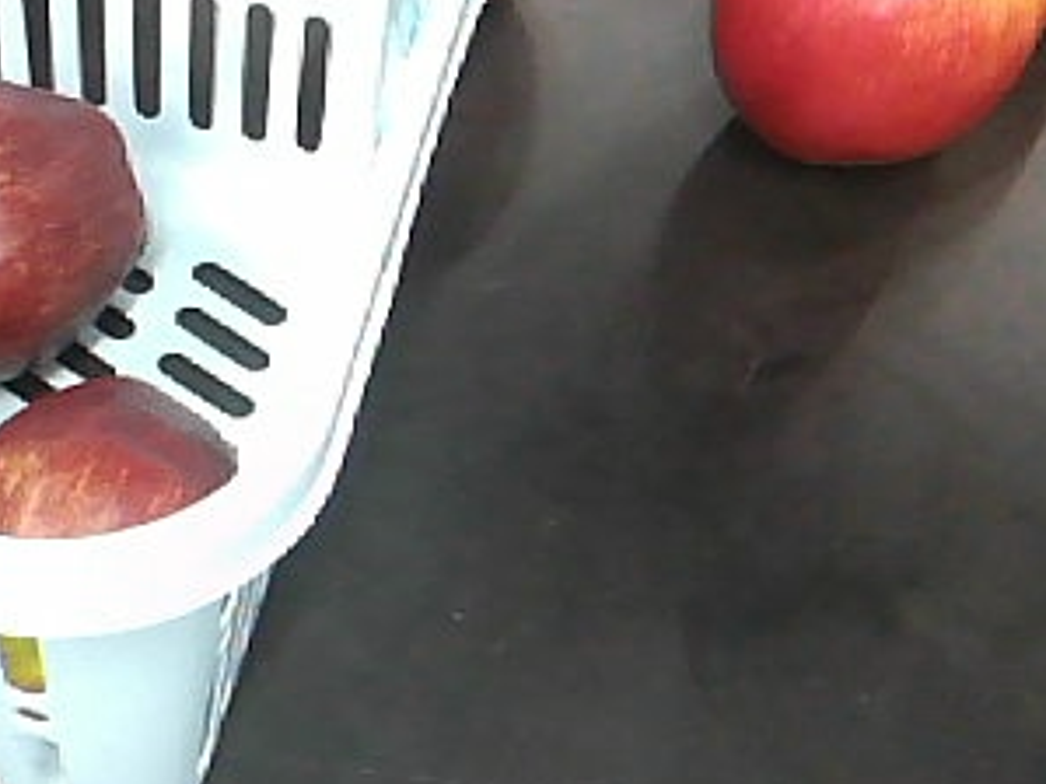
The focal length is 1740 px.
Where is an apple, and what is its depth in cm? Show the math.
Pixel: (876, 1)
Edge pixels: (715, 8), (1044, 8)
Size in pixels = 1044 - 715 = 329 px
Real size ≈ 8.6 cm
Distance from the camera = focal length × real size / size in pixels = 1740 × 8.6 / 329 = 45.5 cm
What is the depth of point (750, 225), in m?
0.531
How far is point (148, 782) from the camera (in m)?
0.366
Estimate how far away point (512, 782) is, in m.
0.421
